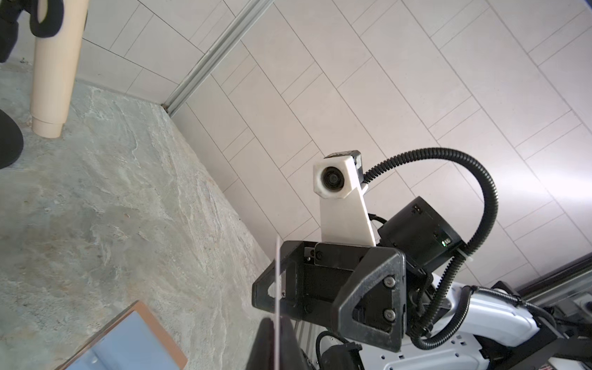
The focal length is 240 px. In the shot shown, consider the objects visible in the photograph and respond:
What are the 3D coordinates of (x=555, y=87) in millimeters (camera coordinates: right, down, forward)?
(610, -217, 624)

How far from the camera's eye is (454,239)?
0.236 metres

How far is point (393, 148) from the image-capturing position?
681 mm

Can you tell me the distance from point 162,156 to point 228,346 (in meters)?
0.409

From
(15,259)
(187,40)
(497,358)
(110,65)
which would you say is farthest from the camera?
(187,40)

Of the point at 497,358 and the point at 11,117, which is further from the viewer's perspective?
the point at 497,358

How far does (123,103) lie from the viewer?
1.735 feet

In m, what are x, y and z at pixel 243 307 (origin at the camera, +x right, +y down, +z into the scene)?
(-0.109, 0.232, 0.462)

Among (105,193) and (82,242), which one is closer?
(82,242)

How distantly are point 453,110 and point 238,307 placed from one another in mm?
687

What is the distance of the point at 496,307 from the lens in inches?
13.38

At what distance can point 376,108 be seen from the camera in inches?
26.53

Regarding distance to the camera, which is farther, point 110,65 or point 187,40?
point 187,40

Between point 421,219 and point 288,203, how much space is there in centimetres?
50.6

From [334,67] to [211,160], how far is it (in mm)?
450

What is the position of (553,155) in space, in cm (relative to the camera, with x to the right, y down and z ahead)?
(62.8, -6.7, 64.1)

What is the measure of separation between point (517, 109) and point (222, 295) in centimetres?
80.3

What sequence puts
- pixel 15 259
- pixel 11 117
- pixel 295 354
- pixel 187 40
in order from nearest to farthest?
pixel 295 354
pixel 15 259
pixel 11 117
pixel 187 40

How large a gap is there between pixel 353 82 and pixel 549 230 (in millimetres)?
616

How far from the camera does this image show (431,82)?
0.650 m

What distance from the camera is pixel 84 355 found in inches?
8.74

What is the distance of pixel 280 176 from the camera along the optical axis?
72.9cm

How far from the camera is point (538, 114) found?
0.634 metres
